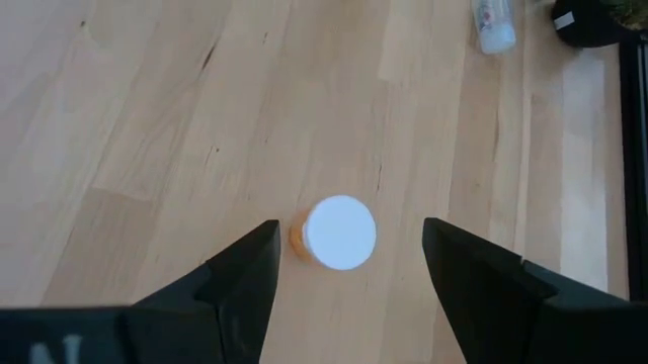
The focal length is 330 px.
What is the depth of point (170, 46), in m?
0.256
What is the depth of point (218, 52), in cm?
26.7
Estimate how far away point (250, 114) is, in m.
0.266
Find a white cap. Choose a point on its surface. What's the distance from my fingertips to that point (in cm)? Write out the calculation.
Where the fingertips would meet: at (355, 235), depth ≈ 10.9 cm
White cap: at (339, 233), depth ≈ 20.0 cm
Ahead = object depth − fingertip depth = 20.0 − 10.9 = 9.1 cm
Right of the fingertips ≈ -0.1 cm
Down from the fingertips ≈ 1.4 cm
Straight-line distance = √(ahead² + right² + down²) = √(9.1² + (-0.1)² + 1.4²) = 9.2 cm
